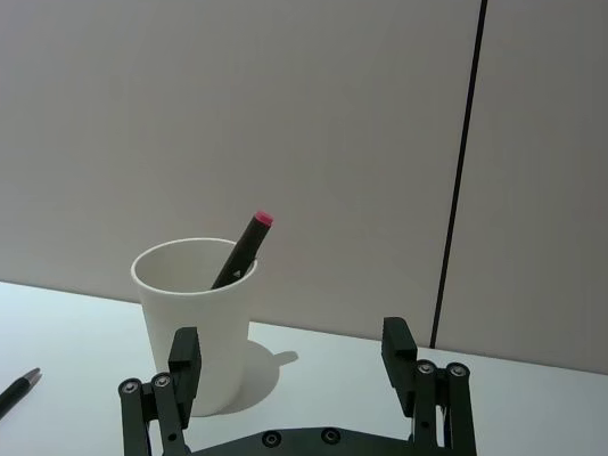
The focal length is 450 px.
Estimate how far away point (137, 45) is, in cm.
38.3
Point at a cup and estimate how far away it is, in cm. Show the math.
Position in the image: (173, 274)
Opposite edges: (186, 238), (229, 401)
Size in pixels = sqrt((229 - 186)^2 + (401 - 238)^2) = 169 px
Physical size ≈ 12.9 cm
Distance from the camera = focal length * physical size / size in pixels = 450 * 12.9 / 169 = 34.3 cm
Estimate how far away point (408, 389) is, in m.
0.138
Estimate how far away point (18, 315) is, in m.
0.448
